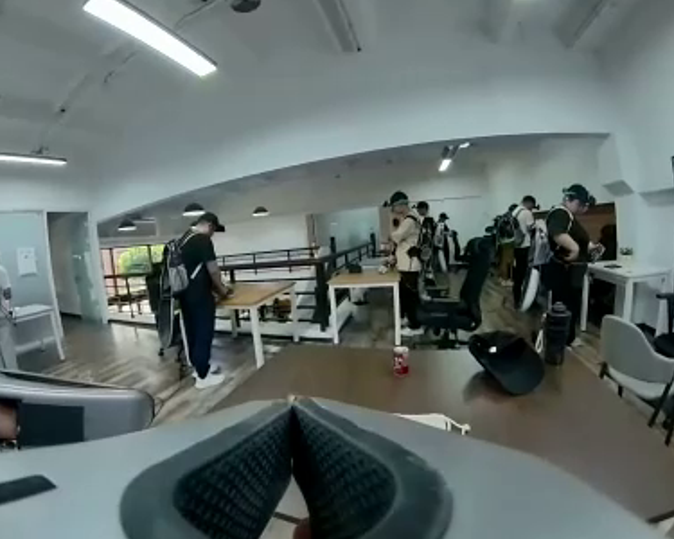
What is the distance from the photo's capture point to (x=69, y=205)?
10.911ft

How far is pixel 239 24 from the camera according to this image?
206.0 centimetres

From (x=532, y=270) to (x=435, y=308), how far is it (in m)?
0.968

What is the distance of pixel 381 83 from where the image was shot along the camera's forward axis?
2614 millimetres

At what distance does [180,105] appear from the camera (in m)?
3.134

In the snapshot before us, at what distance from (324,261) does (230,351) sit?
153.9cm

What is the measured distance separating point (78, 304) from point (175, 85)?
15.997 ft

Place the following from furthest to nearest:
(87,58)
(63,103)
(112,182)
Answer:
(112,182)
(63,103)
(87,58)

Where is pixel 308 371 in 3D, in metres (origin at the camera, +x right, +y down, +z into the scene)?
(-0.102, 0.380, 0.973)

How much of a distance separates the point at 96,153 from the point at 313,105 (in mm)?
4365

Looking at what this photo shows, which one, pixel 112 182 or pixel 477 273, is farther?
pixel 112 182

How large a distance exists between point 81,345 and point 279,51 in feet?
15.926

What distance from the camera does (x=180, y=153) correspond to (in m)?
3.274

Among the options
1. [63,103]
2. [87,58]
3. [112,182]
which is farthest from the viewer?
[112,182]

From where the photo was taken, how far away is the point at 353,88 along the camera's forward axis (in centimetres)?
268.8

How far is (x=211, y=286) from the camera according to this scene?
2.161 metres

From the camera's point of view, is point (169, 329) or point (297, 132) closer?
point (169, 329)

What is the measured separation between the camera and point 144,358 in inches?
104.29

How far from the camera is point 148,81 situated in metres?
2.520

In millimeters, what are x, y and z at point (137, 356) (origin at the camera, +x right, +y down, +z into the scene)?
(-2393, 1095, 2681)

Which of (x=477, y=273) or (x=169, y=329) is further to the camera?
(x=477, y=273)

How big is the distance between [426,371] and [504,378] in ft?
0.834

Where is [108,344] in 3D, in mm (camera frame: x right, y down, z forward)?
(-3248, 1119, 3018)
